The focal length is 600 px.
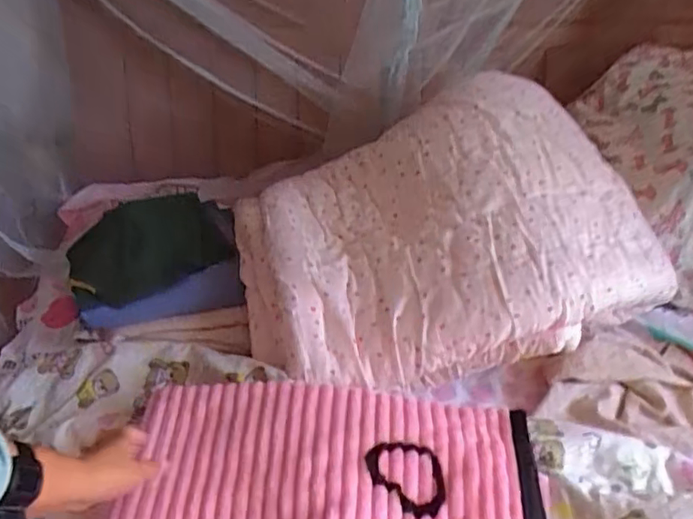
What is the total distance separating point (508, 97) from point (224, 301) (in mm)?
602

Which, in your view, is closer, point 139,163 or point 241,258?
point 241,258

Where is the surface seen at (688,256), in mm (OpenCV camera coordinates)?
(619, -6, 1123)

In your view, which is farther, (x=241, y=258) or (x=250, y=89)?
(x=250, y=89)

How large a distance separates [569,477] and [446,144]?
0.54 metres

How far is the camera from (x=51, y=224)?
1310 millimetres

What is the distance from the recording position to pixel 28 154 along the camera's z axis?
1.36 meters

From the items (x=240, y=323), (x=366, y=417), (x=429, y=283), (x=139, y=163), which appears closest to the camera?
(x=366, y=417)

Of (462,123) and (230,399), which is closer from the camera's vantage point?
(230,399)

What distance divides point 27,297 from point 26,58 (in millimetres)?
481

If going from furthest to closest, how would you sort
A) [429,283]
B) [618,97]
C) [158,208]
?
[618,97], [158,208], [429,283]

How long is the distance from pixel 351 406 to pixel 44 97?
99.4cm

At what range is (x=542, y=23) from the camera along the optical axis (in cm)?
124.0

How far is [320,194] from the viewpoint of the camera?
1.08 meters

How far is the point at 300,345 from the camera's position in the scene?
2.905 ft

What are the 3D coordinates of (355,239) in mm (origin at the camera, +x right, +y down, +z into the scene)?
(14, -33, 983)

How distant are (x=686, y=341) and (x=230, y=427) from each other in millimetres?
788

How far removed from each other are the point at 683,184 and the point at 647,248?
0.26 meters

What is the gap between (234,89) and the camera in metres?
1.21

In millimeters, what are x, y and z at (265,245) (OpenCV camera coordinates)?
(-138, -23, 1006)

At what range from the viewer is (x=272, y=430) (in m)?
0.77

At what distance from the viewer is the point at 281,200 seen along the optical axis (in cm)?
106.3

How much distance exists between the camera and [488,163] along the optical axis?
37.88 inches
